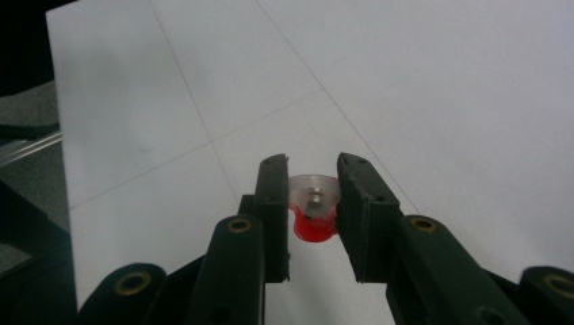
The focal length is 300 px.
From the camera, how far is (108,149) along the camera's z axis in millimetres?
219

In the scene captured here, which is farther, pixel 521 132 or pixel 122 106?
pixel 122 106

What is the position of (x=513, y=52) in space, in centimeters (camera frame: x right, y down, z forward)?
(16.8, -8.1, 21.5)

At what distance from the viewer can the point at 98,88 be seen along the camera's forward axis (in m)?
0.250

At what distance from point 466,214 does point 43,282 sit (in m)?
0.261

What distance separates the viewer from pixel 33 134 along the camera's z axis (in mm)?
1097

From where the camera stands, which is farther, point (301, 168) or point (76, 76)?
point (76, 76)

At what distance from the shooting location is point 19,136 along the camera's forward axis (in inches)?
42.14

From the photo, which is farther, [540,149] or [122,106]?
[122,106]

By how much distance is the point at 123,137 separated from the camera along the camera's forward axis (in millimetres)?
223

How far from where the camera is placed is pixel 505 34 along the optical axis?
8.82 inches

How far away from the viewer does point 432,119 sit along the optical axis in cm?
19.7

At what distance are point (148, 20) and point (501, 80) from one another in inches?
12.15

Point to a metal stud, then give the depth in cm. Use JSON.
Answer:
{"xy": [314, 198], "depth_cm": 9.4}

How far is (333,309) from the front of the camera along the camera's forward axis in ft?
0.498

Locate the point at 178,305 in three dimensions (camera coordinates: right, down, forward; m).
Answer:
(-0.023, 0.030, 0.061)

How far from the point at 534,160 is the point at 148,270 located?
0.212 m

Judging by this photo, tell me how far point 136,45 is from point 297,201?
25.7 cm
